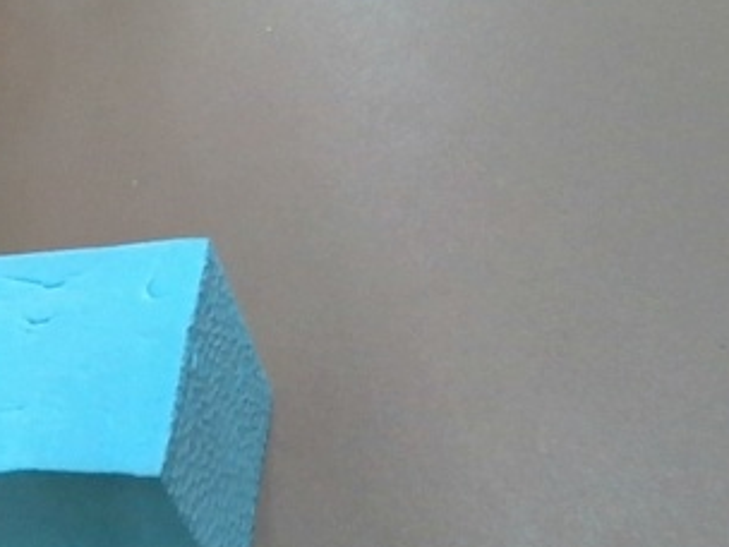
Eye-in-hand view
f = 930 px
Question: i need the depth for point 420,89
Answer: Estimated at 308 mm.

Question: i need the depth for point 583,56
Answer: Estimated at 306 mm.

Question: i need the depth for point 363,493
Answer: Estimated at 215 mm.

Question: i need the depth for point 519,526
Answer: Estimated at 205 mm.

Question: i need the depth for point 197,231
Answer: Estimated at 281 mm.

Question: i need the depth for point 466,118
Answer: Estimated at 295 mm.

